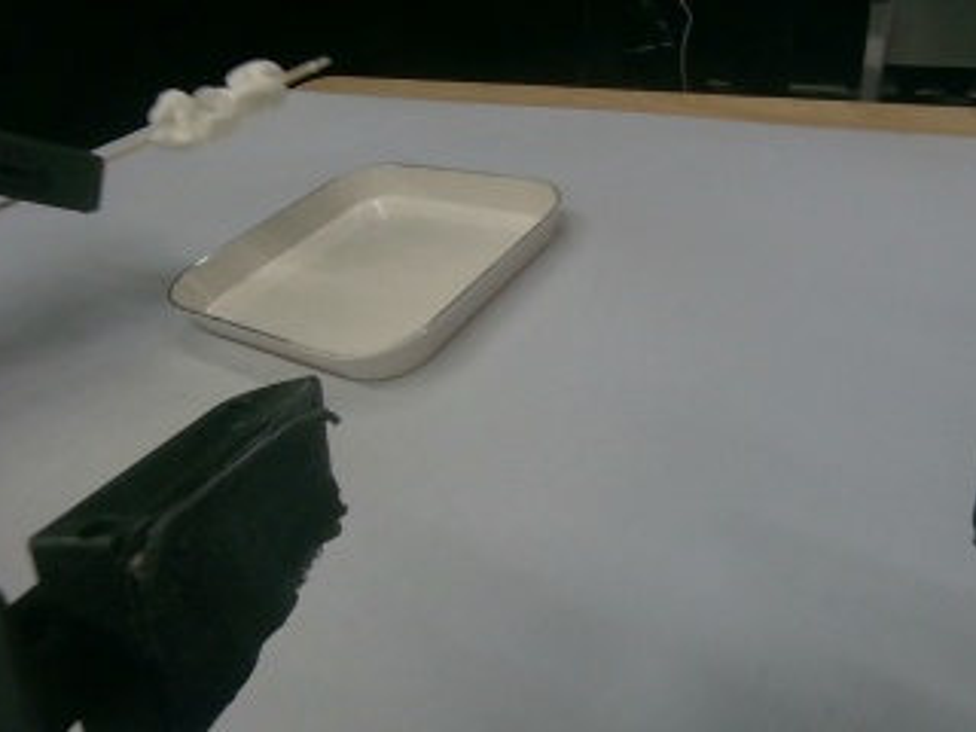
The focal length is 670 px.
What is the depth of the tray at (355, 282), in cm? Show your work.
Actual size ≈ 15.5 cm
Edge pixels: (255, 345), (526, 180)
Size in the image = √((526 - 255)² + (345 - 180)²) = 317 px
Distance = focal length × actual size / size in the image = 670 × 15.5 / 317 = 32.8 cm
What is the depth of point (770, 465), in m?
0.204
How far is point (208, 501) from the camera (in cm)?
6.3
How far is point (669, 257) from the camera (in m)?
0.302
